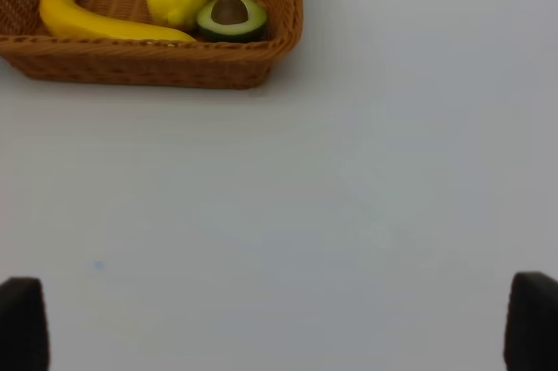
sideways alignment to the tan basket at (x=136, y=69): 0.113 m to the left
the tan basket forward distance from tips along the gripper's axis: 0.414 m
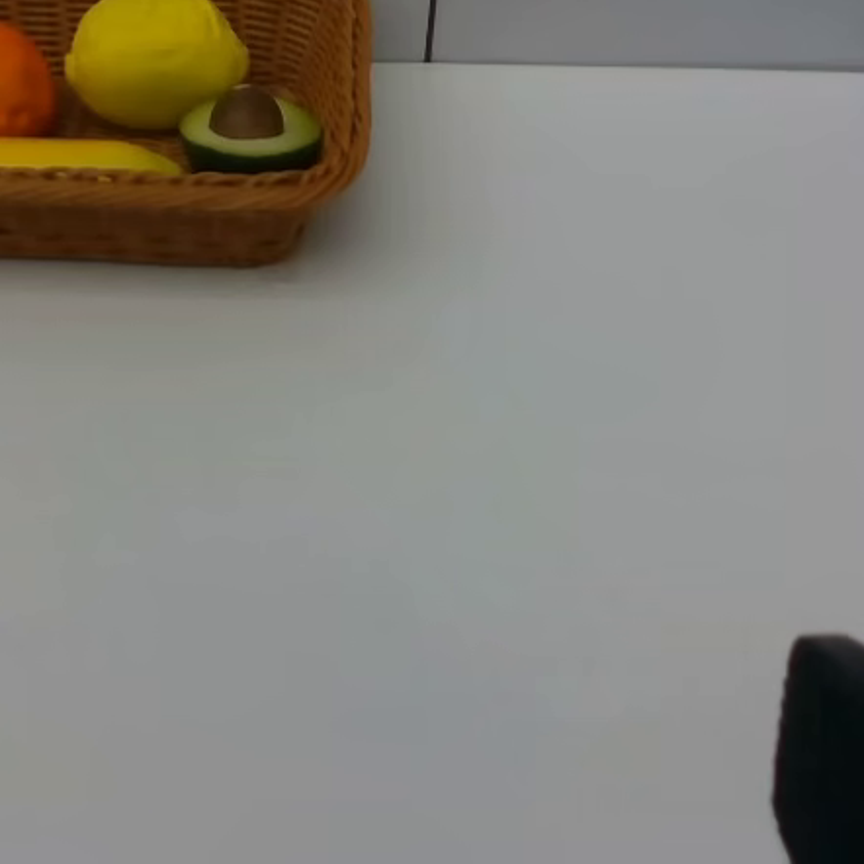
sideways alignment to the orange-tan basket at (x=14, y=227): 0.122 m to the left
the orange-tan basket forward distance from tips along the gripper's axis: 0.415 m
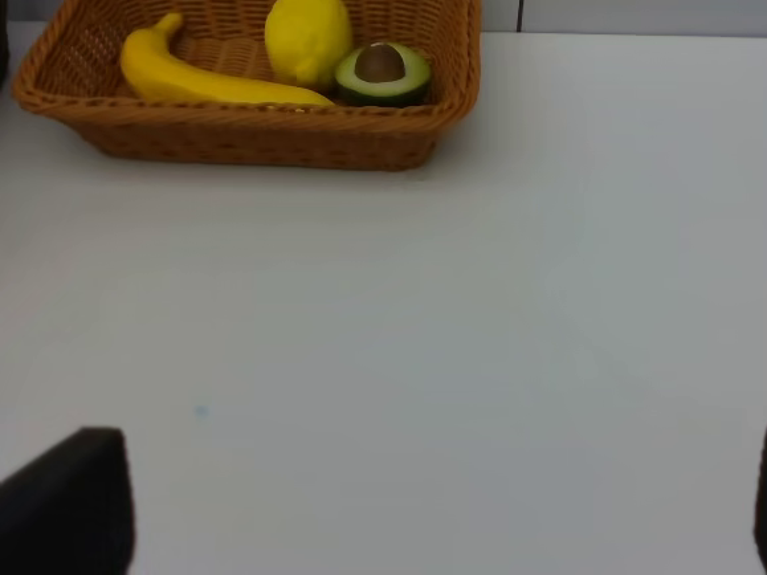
sideways alignment to the orange-tan basket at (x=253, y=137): 0.111 m to the left
the orange-tan basket forward distance from tips along the gripper's axis: 0.407 m
